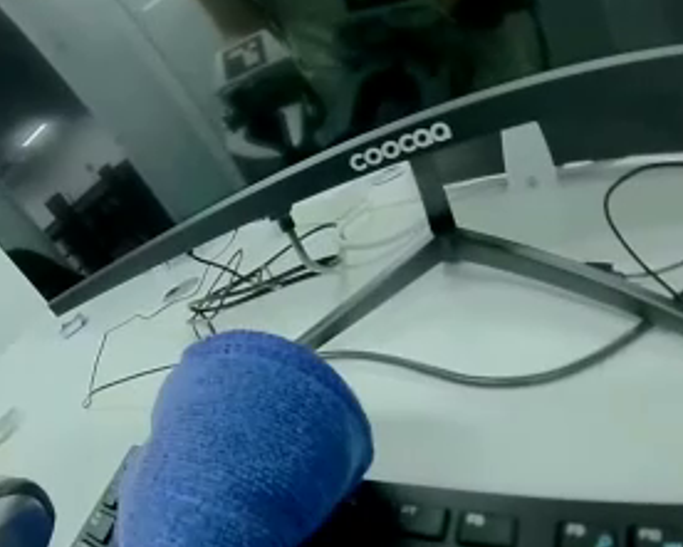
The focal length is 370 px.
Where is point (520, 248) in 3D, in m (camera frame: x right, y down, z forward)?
(0.101, -0.017, 0.227)

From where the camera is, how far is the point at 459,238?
10.22 inches

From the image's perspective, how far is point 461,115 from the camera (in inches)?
6.50

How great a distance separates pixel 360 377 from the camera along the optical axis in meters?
0.210

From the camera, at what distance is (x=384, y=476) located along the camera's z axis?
0.499 ft

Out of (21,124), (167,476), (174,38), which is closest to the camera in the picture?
(167,476)

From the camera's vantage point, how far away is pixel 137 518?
0.062 m

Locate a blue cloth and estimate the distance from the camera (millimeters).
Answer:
[236,466], 71 millimeters

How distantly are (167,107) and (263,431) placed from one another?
0.175m

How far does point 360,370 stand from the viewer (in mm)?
215

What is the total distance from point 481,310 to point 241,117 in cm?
16.1

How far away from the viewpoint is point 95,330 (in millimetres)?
554

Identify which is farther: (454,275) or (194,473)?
(454,275)

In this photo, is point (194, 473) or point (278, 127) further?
point (278, 127)

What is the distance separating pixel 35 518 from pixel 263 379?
0.274ft

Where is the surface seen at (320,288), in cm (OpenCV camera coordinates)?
(-1.8, 1.3, 33.8)

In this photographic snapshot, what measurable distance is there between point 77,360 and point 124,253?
1.186ft

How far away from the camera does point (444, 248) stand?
0.883ft
